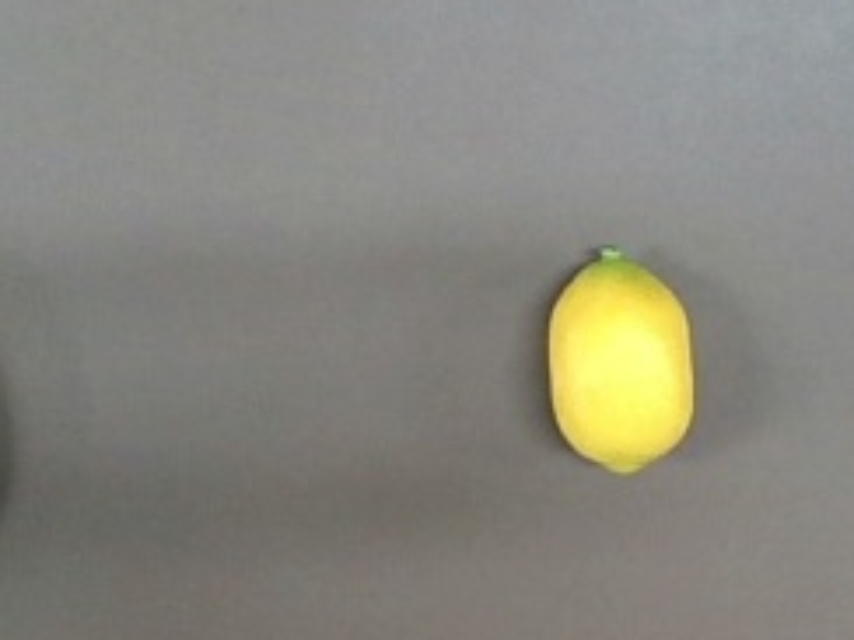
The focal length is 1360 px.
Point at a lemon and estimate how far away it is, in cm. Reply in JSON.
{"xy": [621, 347], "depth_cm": 54.1}
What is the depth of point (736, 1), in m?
0.562
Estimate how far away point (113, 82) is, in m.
0.573
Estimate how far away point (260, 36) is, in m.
0.568
